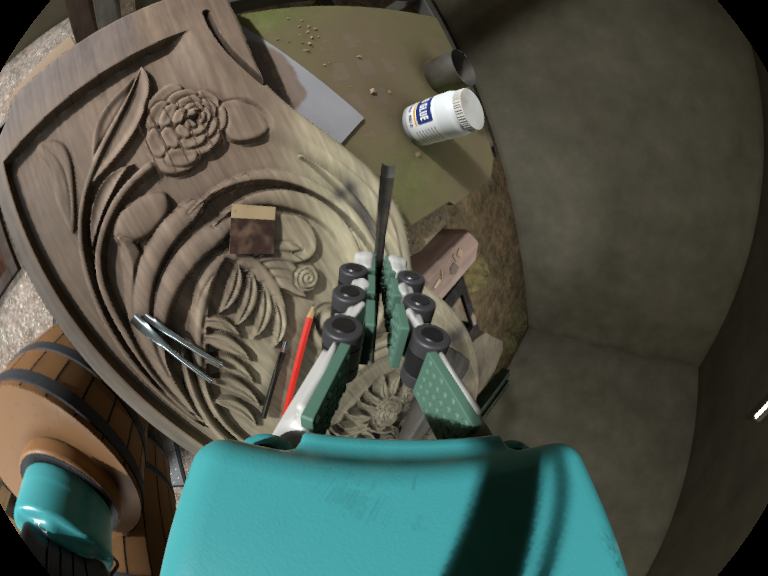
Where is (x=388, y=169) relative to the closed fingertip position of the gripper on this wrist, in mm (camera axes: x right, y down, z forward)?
(6, -91, 47)

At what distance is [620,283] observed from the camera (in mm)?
2024

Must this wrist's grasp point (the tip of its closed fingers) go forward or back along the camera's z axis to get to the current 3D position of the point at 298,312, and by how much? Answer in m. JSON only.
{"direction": "forward", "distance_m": 0.167}

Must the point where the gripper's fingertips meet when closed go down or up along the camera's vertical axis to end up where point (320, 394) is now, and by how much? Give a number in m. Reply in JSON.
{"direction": "down", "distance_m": 0.031}

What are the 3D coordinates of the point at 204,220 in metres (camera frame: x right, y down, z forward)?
(-0.186, -0.070, 0.226)

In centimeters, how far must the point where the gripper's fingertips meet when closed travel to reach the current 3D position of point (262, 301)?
18.4

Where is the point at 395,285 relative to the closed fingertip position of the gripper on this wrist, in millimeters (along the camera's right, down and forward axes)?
(8, 1, -23)

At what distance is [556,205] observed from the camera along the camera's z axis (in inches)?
84.21

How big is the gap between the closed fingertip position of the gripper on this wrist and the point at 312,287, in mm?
186

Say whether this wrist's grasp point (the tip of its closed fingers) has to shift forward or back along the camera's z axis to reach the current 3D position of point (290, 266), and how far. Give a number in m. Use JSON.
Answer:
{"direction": "forward", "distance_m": 0.142}

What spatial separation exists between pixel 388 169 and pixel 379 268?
87mm

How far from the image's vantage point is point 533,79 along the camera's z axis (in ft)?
4.865

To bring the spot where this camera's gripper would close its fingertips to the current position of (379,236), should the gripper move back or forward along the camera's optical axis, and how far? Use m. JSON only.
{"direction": "forward", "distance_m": 0.025}

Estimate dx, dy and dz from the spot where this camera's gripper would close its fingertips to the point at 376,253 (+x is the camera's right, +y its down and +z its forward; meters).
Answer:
(-0.002, -0.020, 0.021)

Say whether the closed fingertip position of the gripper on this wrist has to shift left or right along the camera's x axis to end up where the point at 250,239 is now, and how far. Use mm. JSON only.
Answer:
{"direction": "left", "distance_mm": 137}

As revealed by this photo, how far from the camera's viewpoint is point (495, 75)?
5.490 ft

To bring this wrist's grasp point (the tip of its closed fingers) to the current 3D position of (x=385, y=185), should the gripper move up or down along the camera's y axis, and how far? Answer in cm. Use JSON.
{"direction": "up", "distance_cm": 7.5}

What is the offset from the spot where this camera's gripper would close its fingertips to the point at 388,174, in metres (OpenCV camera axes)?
(0.006, -0.086, 0.045)
